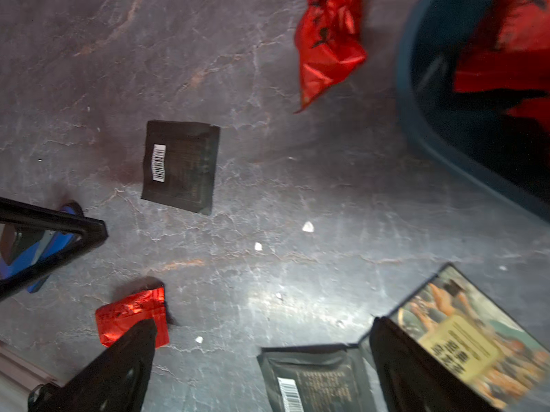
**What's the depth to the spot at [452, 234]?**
~0.168 meters

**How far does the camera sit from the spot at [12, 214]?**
~0.128 meters

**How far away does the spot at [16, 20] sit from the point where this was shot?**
~0.294 meters

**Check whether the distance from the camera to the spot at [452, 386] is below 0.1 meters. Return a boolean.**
true

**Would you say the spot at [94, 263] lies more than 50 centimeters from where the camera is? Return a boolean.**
false

